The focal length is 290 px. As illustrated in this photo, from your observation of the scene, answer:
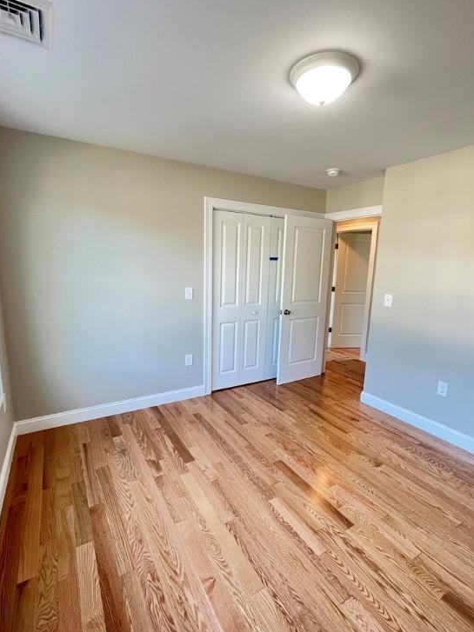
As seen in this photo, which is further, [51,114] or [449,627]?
[51,114]

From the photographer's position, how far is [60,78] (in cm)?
154

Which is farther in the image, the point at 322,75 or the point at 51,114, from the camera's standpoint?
the point at 51,114

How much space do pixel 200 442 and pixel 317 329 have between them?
7.13ft

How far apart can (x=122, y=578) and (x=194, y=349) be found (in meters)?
2.01

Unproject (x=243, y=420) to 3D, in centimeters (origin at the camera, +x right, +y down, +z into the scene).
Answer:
(7, 100, 277)

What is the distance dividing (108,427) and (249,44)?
9.25 feet

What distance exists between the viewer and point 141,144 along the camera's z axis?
94.0 inches

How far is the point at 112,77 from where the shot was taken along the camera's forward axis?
153cm

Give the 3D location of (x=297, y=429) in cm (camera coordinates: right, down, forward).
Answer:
(54, 103, 264)

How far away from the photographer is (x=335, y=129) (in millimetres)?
2031

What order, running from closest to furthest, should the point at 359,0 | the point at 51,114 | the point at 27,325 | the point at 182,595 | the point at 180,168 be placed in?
the point at 359,0 → the point at 182,595 → the point at 51,114 → the point at 27,325 → the point at 180,168

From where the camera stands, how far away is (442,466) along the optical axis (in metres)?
2.20

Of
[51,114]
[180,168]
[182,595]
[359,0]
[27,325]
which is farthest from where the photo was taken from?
[180,168]

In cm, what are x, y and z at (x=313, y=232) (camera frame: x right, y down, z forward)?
(93, -102, 355)

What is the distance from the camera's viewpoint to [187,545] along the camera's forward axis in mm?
1513

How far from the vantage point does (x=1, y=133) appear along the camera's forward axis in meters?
2.09

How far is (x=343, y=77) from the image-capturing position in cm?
138

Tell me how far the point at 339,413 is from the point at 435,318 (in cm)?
126

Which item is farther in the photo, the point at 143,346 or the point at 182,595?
the point at 143,346

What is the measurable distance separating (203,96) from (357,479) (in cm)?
264

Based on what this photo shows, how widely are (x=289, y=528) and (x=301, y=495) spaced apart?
27cm

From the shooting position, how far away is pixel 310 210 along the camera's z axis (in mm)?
3694
